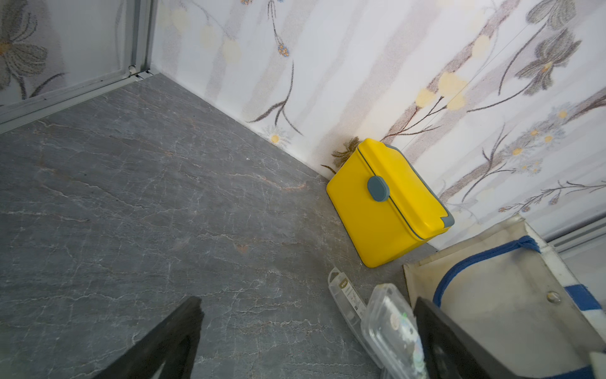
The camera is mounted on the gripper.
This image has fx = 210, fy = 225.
**Report fingertip-to-yellow box at (392, 213) range. I need it in centimeters. Format: JSON**
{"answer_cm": 31.5}

